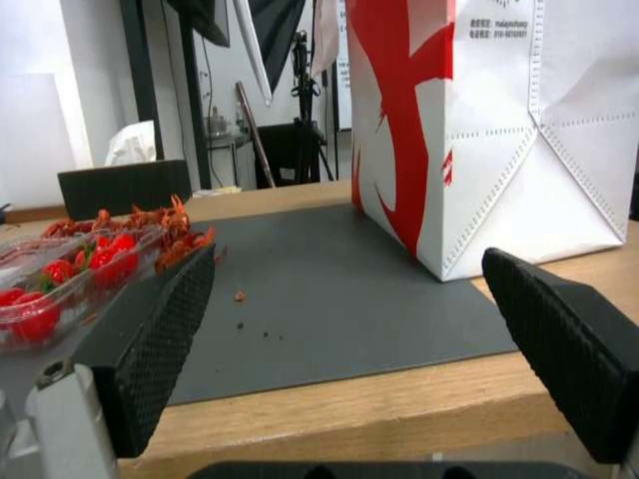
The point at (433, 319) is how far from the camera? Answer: 238 mm
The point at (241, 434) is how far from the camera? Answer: 168 mm
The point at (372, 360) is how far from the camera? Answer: 205 mm
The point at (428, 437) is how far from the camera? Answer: 166 mm
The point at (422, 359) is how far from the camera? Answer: 201 mm
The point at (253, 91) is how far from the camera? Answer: 2717 mm
